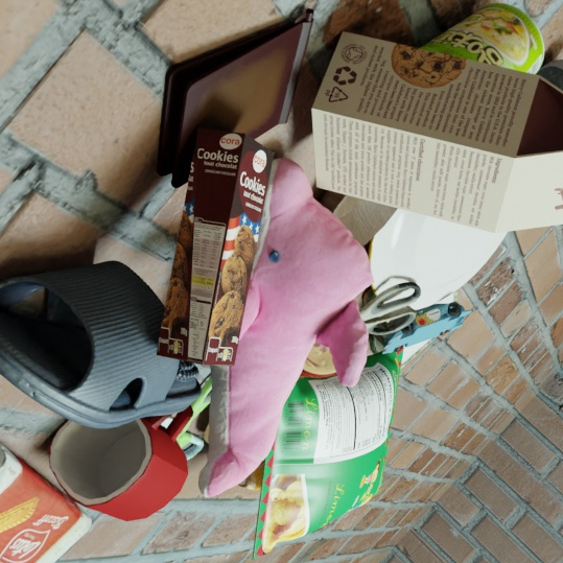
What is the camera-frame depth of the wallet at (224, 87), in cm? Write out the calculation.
Edges: (310, 9), (159, 174)
True size across the view ≈ 14.3 cm
Apparent size = sqrt((310 - 159)^2 + (174 - 9)^2) = 224 px
Focal length ≈ 960 px
Distance = focal length * true size / apparent size = 960 * 14.3 / 224 = 61.3 cm
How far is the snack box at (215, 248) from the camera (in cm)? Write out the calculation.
Edges: (238, 133), (196, 363)
True size across the view ≈ 14.8 cm
Apparent size = sqrt((238 - 196)^2 + (363 - 133)^2) = 234 px
Distance = focal length * true size / apparent size = 960 * 14.8 / 234 = 60.7 cm
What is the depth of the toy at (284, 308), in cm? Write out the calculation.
Edges: (301, 170), (204, 495)
True size across the view ≈ 26.2 cm
Apparent size = sqrt((301 - 204)^2 + (495 - 170)^2) = 339 px
Distance = focal length * true size / apparent size = 960 * 26.2 / 339 = 74.2 cm
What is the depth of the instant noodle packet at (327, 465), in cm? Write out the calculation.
Edges: (398, 353), (256, 554)
True size across the view ≈ 27.3 cm
Apparent size = sqrt((398 - 256)^2 + (554 - 353)^2) = 246 px
Distance = focal length * true size / apparent size = 960 * 27.3 / 246 = 106.5 cm
